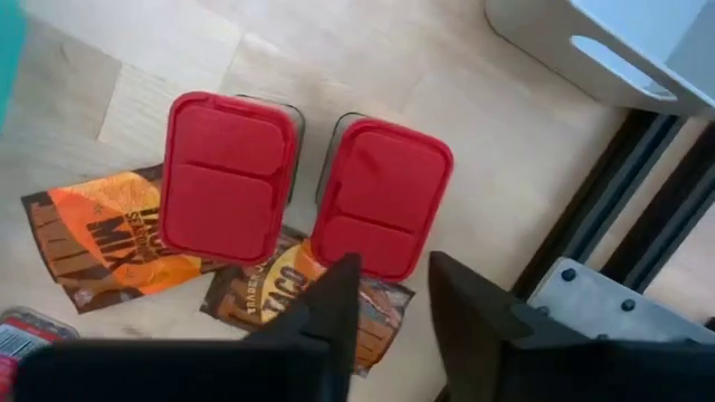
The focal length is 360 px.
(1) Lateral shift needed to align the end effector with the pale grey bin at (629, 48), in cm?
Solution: right by 9.8 centimeters
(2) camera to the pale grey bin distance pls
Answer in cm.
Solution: 14.3 centimeters
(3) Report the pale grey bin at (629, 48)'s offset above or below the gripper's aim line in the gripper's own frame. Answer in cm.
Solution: up by 6.3 centimeters
